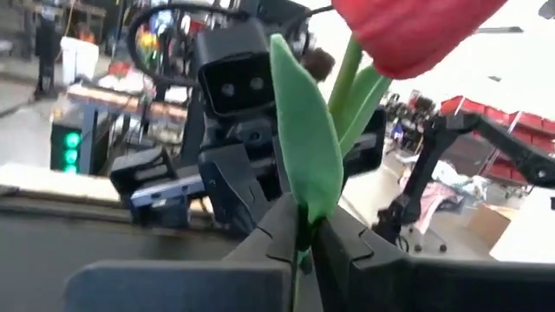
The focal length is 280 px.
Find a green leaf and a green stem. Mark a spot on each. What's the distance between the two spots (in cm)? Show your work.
Green leaf: at (309, 143), depth ≈ 8.3 cm
Green stem: at (340, 99), depth ≈ 9.4 cm
Difference across the image ≈ 1.9 cm
Depth difference = 9.4 - 8.3 = 1.1 cm
Distance = sqrt(difference across the image^2 + depth difference^2) = sqrt(1.9^2 + 1.1^2) = 2.2 cm
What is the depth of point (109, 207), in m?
0.625
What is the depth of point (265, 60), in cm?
16.3
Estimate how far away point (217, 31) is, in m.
0.167
